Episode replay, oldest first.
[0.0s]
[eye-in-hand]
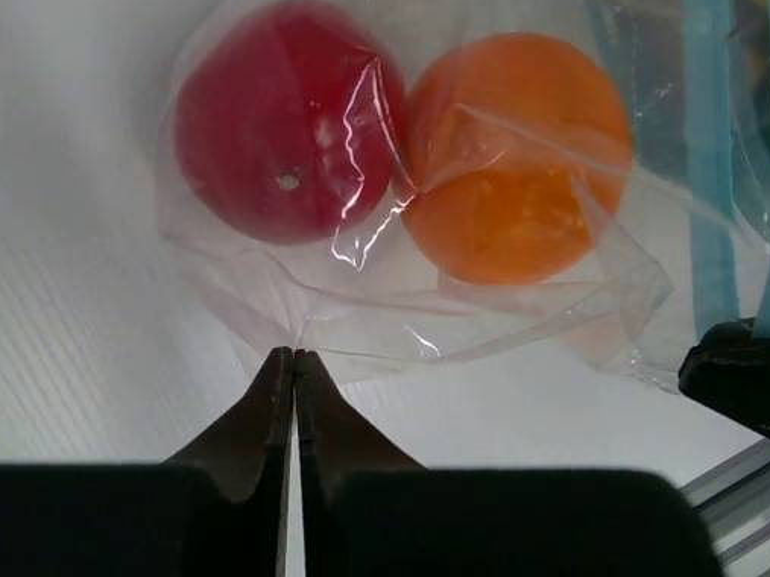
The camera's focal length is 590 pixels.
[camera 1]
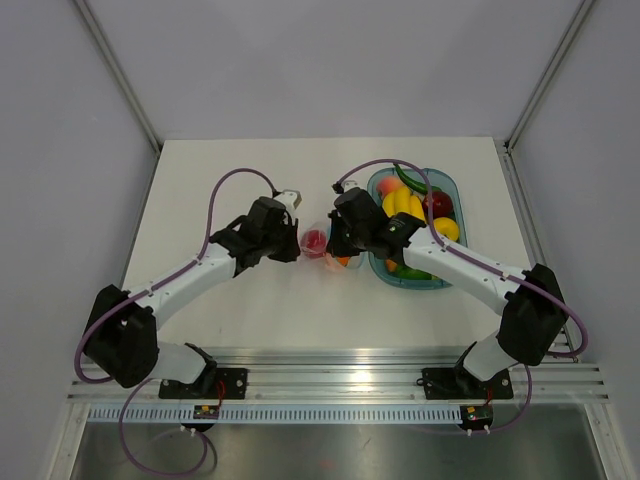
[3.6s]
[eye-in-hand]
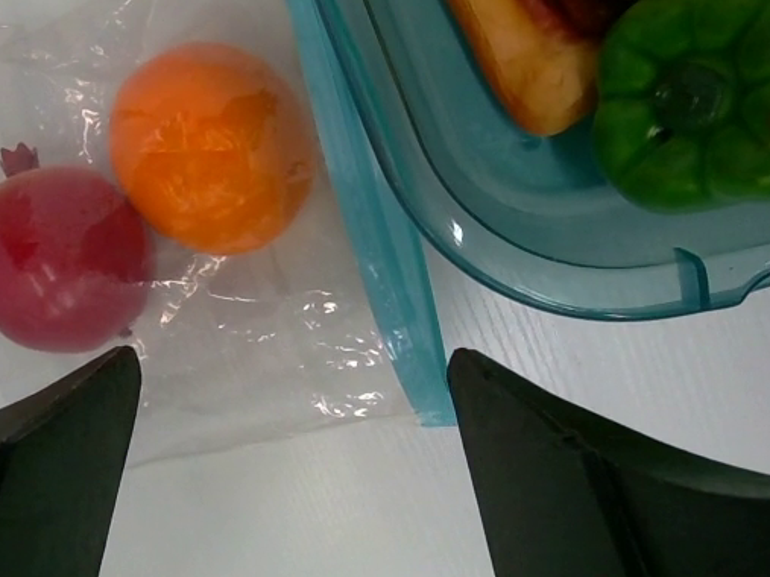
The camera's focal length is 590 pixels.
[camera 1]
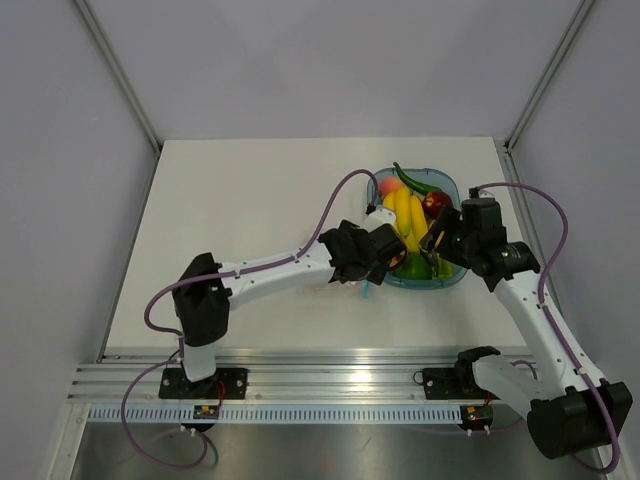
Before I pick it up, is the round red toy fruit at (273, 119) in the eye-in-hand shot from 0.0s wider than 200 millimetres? No.
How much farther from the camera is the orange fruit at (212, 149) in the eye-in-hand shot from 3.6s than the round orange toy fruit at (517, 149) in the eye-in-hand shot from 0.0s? 29 millimetres.
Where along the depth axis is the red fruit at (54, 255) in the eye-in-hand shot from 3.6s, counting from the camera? About 212 millimetres.
